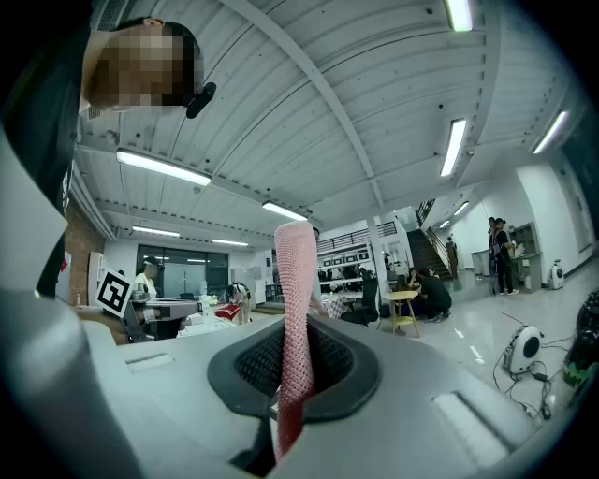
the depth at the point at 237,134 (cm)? 136.9 centimeters
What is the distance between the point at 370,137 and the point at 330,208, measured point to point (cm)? 209.0 centimeters
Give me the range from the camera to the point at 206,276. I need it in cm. 444.6 centimeters
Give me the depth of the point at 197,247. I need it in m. 4.388 meters
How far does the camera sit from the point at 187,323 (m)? 1.179 meters
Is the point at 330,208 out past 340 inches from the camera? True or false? false
